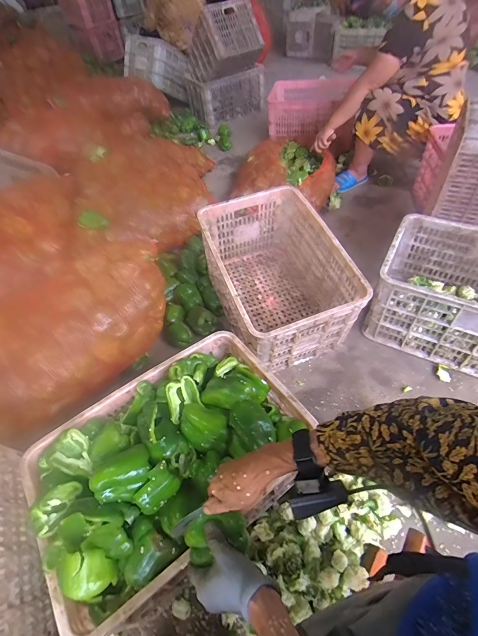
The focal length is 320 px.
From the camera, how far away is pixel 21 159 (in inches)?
70.55

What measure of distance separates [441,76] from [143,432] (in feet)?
7.24

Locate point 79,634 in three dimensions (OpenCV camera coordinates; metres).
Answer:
(-0.245, 0.488, 0.493)

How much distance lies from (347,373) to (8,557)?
98.9 centimetres

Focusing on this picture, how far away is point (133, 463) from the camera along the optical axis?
0.57 meters

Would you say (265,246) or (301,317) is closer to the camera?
(301,317)

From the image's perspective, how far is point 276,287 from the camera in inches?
52.38

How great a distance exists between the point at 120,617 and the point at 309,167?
2265 mm

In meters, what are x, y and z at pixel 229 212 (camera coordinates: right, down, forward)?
(-0.035, -0.396, 1.198)

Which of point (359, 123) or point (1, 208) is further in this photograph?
point (359, 123)

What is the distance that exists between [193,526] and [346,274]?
818 mm

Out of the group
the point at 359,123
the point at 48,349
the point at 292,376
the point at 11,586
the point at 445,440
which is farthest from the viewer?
the point at 359,123

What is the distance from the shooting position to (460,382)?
1.04 metres

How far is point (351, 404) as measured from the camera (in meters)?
1.02

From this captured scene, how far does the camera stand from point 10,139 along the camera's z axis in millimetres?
2038

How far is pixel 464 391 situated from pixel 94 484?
1099mm

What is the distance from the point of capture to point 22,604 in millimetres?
573

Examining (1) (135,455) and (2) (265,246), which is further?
(2) (265,246)

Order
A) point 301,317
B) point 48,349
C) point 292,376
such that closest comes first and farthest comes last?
point 48,349, point 292,376, point 301,317

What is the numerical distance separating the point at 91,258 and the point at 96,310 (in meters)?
0.20

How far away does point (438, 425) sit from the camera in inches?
12.67

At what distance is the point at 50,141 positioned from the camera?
2.02 m

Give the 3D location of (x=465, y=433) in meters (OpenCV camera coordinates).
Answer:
(0.203, 0.104, 0.287)
